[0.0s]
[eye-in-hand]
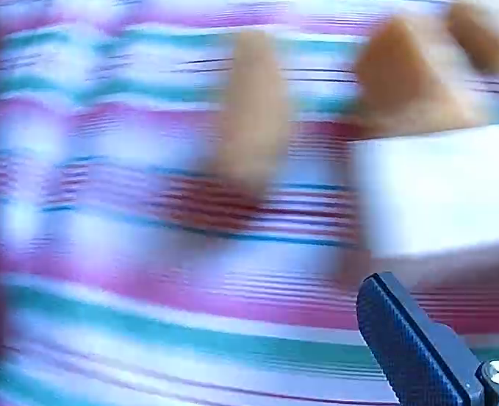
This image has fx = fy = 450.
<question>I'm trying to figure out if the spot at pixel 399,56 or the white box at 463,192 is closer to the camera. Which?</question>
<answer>white box at 463,192</answer>
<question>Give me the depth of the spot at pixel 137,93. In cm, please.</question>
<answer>25.9</answer>
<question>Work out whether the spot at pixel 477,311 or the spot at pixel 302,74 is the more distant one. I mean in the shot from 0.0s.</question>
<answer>spot at pixel 302,74</answer>
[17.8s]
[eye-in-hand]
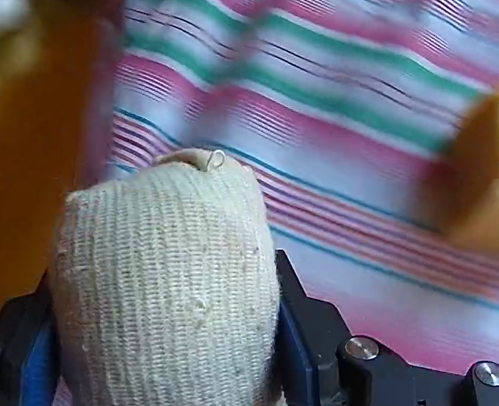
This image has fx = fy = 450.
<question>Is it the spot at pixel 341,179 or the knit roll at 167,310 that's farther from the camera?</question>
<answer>spot at pixel 341,179</answer>
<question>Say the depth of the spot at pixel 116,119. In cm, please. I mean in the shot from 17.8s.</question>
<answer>25.9</answer>
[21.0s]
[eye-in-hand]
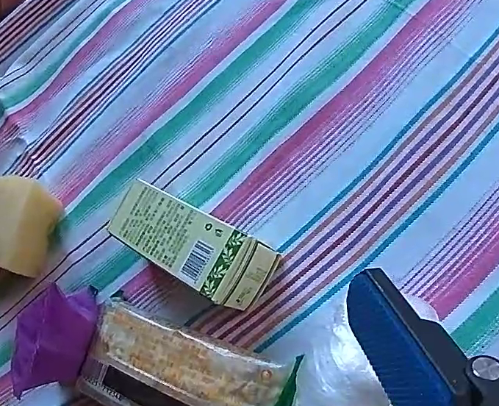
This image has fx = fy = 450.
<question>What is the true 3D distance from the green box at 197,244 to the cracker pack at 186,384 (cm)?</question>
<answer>5.8</answer>
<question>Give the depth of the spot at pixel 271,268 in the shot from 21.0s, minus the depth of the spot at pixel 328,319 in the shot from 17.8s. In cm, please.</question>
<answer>10.1</answer>
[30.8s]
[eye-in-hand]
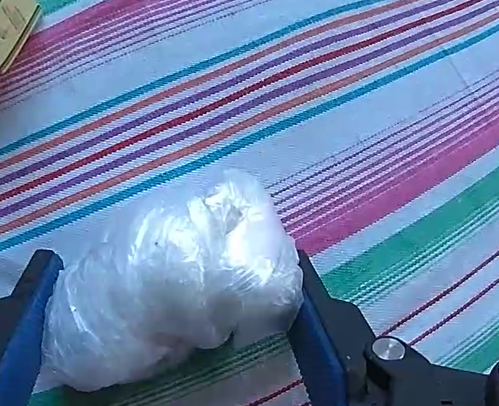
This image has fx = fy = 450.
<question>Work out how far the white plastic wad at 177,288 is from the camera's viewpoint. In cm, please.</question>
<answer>9.8</answer>
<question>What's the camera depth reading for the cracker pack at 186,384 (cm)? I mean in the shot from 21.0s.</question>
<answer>17.2</answer>
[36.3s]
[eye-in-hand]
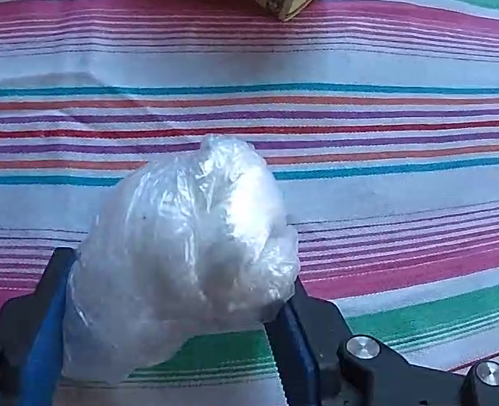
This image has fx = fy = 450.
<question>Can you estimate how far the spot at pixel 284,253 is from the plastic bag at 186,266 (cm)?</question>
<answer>2.2</answer>
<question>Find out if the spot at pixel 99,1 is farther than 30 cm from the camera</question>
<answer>no</answer>
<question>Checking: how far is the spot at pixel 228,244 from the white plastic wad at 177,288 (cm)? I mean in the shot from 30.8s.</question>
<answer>1.5</answer>
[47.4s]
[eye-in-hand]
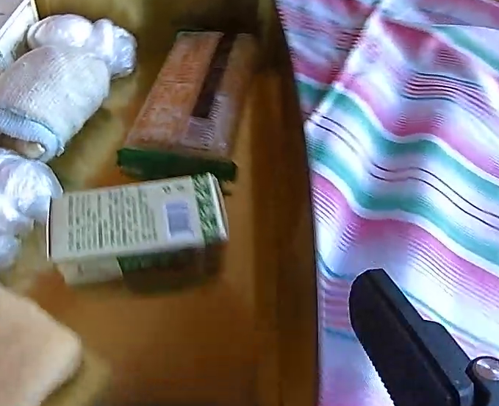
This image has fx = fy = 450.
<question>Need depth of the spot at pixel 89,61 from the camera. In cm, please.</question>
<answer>22.3</answer>
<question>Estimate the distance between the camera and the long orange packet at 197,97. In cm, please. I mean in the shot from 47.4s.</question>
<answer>22.5</answer>
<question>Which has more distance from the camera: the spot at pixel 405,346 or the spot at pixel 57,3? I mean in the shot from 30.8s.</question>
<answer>spot at pixel 57,3</answer>
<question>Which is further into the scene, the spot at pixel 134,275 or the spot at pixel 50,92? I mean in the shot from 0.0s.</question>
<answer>spot at pixel 50,92</answer>
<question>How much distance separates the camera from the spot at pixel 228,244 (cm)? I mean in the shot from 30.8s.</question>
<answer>10.2</answer>
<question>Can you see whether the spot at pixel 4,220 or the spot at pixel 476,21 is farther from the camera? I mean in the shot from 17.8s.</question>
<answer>spot at pixel 476,21</answer>
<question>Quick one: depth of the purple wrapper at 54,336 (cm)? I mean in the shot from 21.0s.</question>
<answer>18.1</answer>
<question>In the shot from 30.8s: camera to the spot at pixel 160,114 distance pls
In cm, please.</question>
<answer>13.8</answer>
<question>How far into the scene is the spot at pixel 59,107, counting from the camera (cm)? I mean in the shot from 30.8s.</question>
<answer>13.5</answer>
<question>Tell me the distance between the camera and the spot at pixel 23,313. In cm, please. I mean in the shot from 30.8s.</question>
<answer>8.9</answer>
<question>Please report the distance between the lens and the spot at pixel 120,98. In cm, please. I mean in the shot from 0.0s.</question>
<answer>25.8</answer>
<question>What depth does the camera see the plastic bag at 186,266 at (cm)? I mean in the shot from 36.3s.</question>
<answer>9.0</answer>
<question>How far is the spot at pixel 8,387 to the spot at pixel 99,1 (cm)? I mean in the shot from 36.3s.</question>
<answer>13.1</answer>
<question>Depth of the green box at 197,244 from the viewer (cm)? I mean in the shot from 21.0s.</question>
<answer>18.1</answer>
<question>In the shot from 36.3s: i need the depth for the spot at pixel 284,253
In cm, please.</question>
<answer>9.8</answer>
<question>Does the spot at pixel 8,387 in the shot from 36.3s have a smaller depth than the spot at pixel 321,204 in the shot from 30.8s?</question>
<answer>yes</answer>
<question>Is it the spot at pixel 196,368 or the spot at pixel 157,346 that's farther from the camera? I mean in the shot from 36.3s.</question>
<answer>spot at pixel 196,368</answer>
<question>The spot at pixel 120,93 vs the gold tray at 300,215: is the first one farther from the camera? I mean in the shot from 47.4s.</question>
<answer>yes</answer>
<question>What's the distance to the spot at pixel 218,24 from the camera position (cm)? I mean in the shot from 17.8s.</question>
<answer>29.3</answer>
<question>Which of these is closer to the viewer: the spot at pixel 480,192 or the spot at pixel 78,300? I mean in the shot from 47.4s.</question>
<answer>spot at pixel 78,300</answer>
